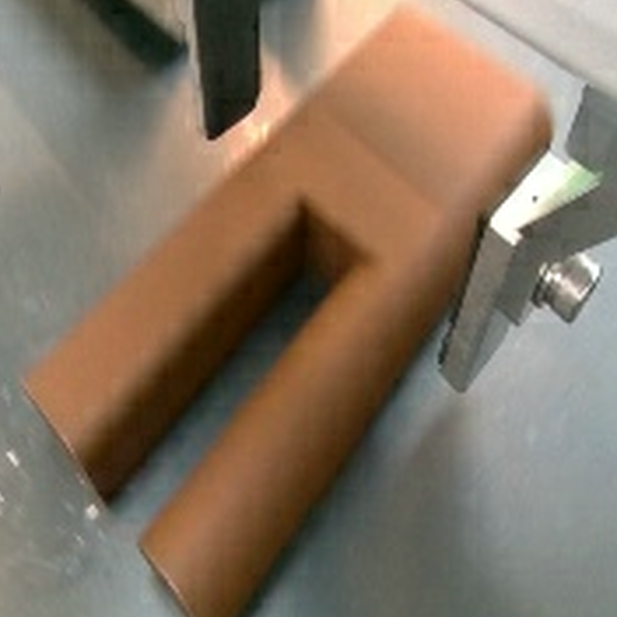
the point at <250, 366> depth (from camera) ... 15.2 centimetres.
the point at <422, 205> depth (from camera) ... 14.9 centimetres.
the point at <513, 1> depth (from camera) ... 7.0 centimetres.
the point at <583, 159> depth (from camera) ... 9.9 centimetres.
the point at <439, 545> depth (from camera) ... 13.1 centimetres.
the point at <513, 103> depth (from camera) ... 16.8 centimetres.
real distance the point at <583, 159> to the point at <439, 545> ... 7.3 centimetres.
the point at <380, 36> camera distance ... 18.2 centimetres.
